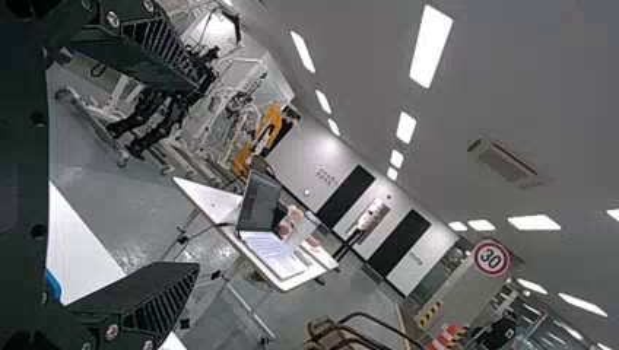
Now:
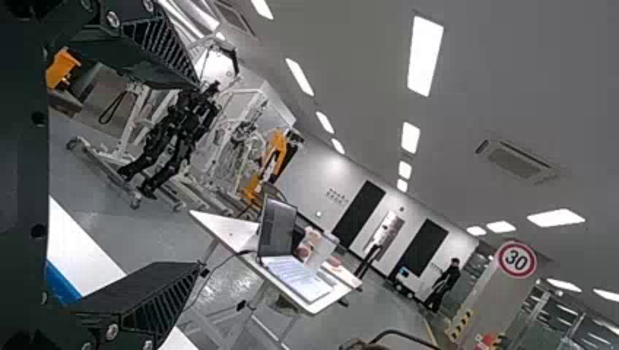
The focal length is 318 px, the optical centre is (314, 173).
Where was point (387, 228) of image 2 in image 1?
[372, 213]
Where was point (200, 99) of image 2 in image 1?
[198, 63]
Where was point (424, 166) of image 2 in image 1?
[415, 158]
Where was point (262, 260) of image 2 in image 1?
[240, 234]
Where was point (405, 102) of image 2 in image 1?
[404, 92]
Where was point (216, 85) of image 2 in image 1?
[216, 51]
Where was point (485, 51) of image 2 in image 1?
[491, 50]
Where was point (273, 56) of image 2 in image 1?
[279, 27]
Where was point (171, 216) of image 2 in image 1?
[157, 179]
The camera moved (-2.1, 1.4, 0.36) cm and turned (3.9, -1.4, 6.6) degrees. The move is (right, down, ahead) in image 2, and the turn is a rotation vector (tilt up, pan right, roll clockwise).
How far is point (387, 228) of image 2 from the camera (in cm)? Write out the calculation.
In image 1: (372, 213)
Lens distortion: small
Without the rotation = (372, 213) rotated by (-3.9, 1.4, -6.6) degrees = (386, 228)
Parallax in x = 386 - 387 = -1 px, too small to triangulate
Depth by eye: about 832.0 cm
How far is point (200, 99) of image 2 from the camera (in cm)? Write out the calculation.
In image 1: (198, 63)
Lens distortion: small
Without the rotation = (198, 63) rotated by (-3.9, 1.4, -6.6) degrees = (199, 101)
Parallax in y = 101 - 99 = 2 px, too small to triangulate
Depth by eye: about 316.6 cm
